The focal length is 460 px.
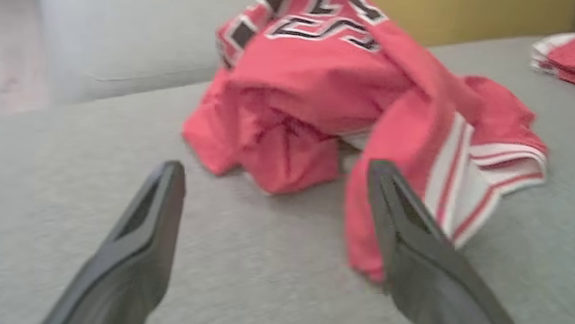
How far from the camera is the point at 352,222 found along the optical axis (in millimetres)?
221

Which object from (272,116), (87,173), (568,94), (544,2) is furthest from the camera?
(544,2)

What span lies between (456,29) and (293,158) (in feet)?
1.997

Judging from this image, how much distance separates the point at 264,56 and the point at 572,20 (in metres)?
0.839

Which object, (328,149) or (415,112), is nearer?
(415,112)

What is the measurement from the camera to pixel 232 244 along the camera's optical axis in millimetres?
238

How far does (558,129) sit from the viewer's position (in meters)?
0.356

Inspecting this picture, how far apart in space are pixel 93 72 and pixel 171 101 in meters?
0.246

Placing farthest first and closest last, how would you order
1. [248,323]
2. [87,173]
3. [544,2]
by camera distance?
[544,2], [87,173], [248,323]

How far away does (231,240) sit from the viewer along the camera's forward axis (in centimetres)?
24.0

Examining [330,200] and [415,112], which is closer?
[415,112]

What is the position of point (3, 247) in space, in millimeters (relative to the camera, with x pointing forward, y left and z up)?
(232, 147, -44)

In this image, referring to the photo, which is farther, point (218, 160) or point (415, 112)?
point (218, 160)

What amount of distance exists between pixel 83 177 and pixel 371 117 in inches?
7.16

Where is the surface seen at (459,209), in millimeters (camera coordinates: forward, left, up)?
(214, -79, -22)

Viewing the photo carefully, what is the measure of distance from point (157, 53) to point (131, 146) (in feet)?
1.069

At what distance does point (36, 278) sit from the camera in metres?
0.215

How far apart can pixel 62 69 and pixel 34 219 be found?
1.507ft

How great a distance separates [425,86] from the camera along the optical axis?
0.203 metres

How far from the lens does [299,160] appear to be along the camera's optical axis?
0.258 metres

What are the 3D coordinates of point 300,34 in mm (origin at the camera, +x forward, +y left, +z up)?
(248, -7, 70)

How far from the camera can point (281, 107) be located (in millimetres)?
243

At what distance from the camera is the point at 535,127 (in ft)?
1.173
